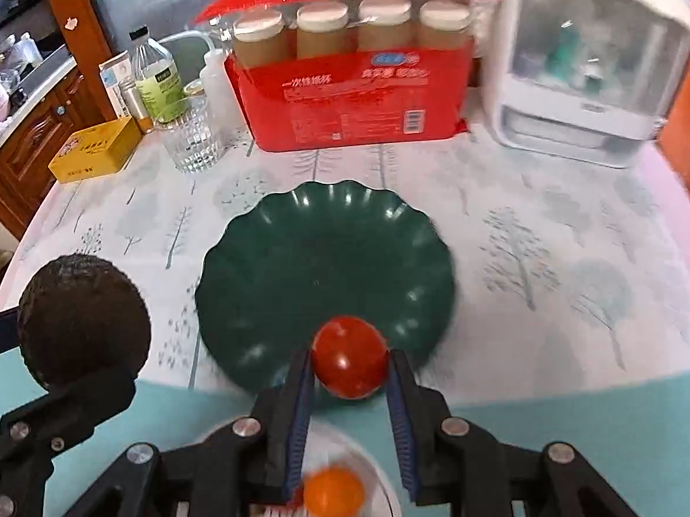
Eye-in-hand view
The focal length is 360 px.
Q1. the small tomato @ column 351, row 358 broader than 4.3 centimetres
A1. Nope

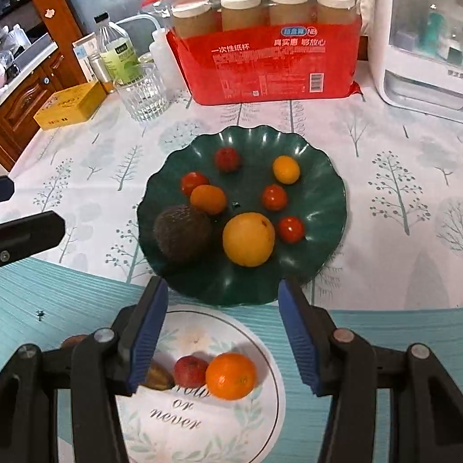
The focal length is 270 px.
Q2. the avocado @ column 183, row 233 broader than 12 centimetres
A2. Nope

